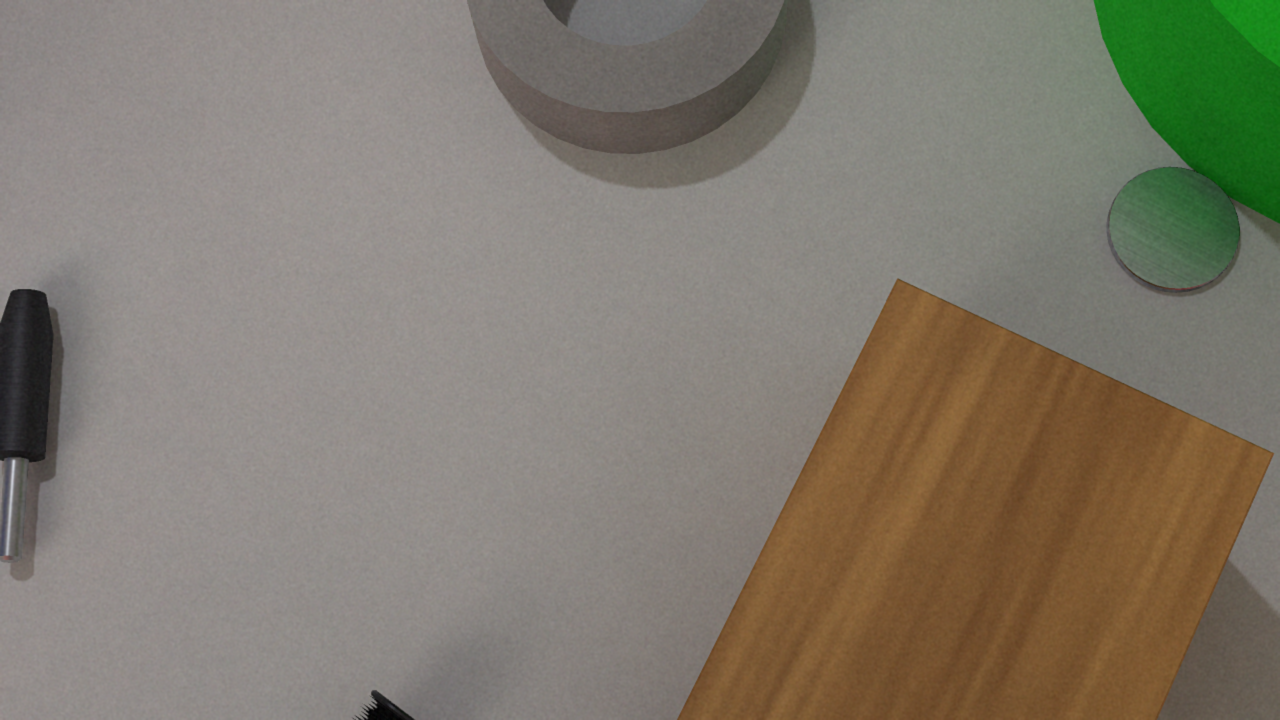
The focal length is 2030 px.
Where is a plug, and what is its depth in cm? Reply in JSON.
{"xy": [22, 406], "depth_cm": 34.3}
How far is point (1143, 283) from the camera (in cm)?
35.0
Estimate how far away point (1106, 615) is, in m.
0.285
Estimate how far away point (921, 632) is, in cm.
28.5
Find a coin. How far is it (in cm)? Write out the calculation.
Pixel: (1173, 229)
Opposite edges: (1126, 183), (1219, 275)
Size in the image = √((1219 - 1126)² + (275 - 183)²) = 131 px
Actual size ≈ 2.2 cm
Depth = focal length · actual size / size in the image = 2030 · 2.2 / 131 = 34.1 cm
